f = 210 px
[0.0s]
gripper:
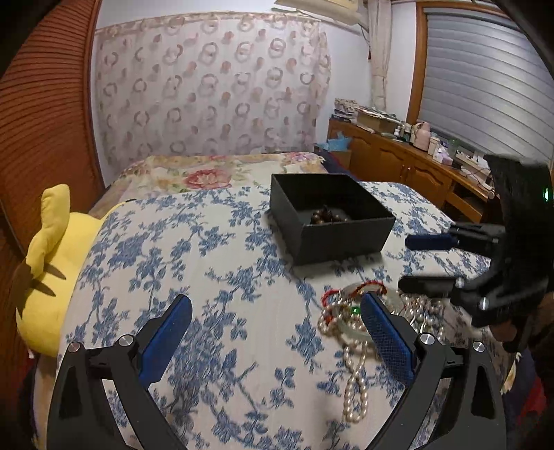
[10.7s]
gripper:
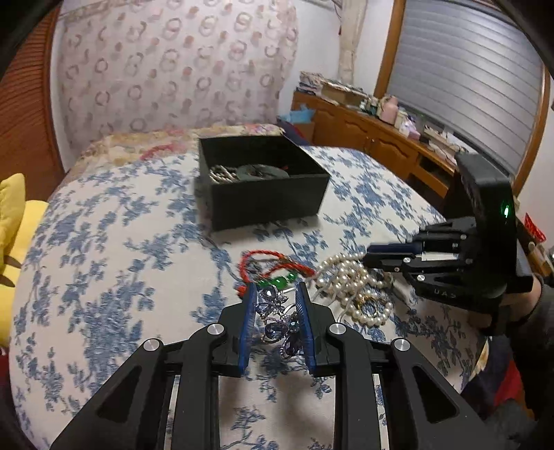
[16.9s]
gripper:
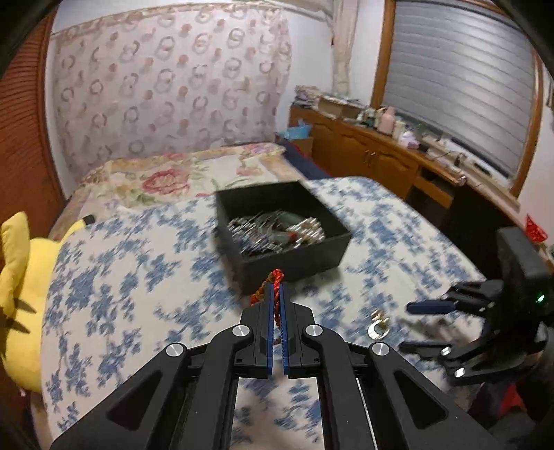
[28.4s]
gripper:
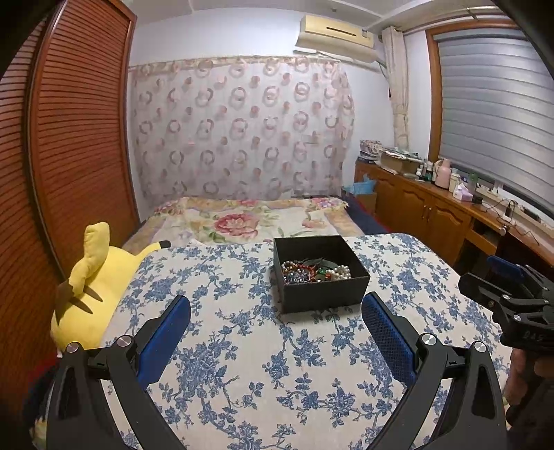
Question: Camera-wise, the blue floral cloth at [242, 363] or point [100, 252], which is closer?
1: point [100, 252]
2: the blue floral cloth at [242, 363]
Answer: 2: the blue floral cloth at [242, 363]

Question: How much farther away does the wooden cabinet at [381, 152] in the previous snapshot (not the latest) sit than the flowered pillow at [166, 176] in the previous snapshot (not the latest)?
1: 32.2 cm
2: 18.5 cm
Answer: 1: 32.2 cm

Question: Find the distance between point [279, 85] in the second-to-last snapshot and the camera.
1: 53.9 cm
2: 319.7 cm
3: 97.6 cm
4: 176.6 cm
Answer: 4: 176.6 cm

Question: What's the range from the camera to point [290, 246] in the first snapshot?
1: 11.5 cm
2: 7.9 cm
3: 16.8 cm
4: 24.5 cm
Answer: 4: 24.5 cm

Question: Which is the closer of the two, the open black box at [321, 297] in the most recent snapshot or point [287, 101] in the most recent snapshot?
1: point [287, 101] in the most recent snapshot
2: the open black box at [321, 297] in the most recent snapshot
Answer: 2: the open black box at [321, 297] in the most recent snapshot

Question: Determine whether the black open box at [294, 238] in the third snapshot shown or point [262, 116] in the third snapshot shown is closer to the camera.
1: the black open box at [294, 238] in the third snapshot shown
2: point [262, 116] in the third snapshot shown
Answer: 1: the black open box at [294, 238] in the third snapshot shown

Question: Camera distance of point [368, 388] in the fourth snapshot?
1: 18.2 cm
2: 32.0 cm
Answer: 1: 18.2 cm

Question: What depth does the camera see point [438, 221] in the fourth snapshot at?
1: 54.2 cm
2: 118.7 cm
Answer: 2: 118.7 cm

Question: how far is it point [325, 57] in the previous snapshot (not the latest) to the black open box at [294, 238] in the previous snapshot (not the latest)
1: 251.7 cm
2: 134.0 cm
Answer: 1: 251.7 cm

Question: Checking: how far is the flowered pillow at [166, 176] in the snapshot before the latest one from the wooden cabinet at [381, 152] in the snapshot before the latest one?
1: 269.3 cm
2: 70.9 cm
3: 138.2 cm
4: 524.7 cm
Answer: 3: 138.2 cm

